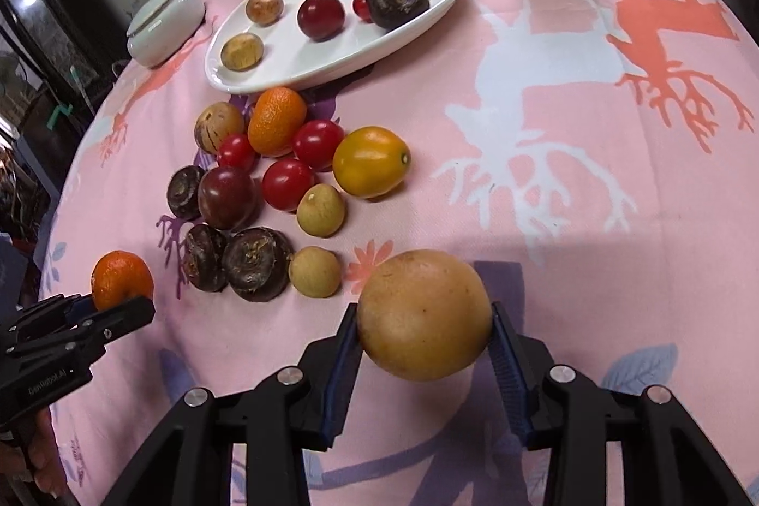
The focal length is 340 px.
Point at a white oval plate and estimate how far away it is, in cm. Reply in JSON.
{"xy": [302, 56], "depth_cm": 24.1}
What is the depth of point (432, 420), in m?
0.138
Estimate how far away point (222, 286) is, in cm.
17.8
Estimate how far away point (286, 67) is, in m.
0.239
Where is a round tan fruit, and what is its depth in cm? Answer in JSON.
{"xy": [424, 321], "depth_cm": 9.6}
